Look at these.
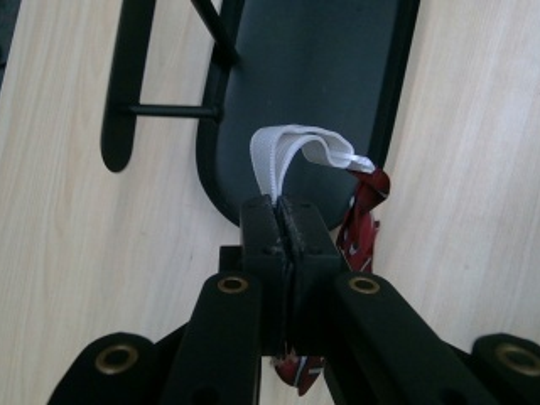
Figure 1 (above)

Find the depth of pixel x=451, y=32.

305 mm

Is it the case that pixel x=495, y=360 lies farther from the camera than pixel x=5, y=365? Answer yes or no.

no

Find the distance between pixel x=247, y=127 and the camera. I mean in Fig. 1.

324 mm

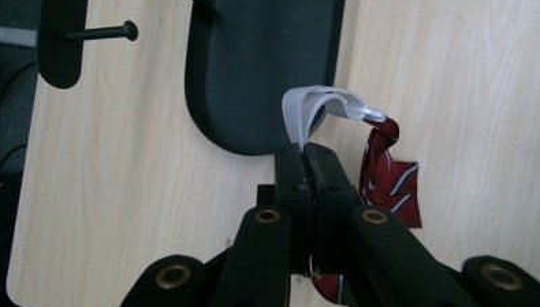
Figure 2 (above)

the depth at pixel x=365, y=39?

288 mm

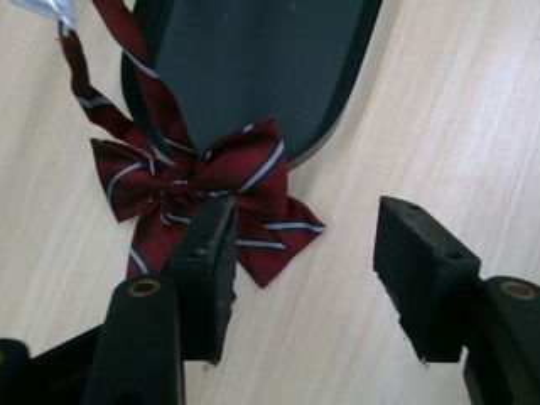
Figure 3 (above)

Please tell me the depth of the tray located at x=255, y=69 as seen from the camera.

256 mm

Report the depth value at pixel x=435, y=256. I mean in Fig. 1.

304 mm

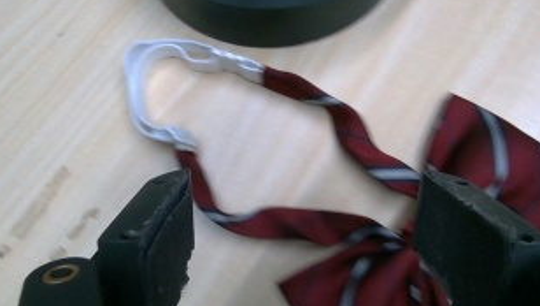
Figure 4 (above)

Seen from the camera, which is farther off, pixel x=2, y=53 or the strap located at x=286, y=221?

pixel x=2, y=53

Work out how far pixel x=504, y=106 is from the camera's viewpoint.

181 mm

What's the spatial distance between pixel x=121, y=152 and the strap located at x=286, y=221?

88 mm

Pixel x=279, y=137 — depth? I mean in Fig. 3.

202 mm

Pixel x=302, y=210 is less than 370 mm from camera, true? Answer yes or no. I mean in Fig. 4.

yes

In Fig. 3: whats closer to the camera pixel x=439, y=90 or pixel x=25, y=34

pixel x=439, y=90

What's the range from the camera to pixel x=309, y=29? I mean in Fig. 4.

188 mm

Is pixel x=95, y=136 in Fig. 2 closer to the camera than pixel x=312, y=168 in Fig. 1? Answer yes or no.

no

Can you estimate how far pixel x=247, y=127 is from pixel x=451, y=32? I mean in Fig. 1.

182 mm

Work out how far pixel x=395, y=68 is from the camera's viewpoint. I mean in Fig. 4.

191 mm

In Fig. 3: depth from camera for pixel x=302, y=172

250 mm

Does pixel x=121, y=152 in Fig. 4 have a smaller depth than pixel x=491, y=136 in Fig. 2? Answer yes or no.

yes

